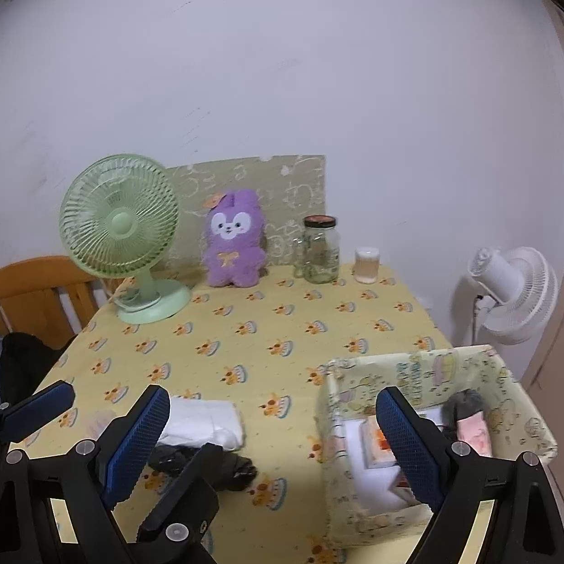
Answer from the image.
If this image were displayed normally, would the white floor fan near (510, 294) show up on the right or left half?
right
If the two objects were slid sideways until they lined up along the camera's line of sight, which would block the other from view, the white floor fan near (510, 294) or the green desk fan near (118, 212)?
the green desk fan
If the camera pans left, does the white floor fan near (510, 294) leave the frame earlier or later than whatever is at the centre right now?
earlier
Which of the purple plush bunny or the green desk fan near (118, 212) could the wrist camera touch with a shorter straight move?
the green desk fan
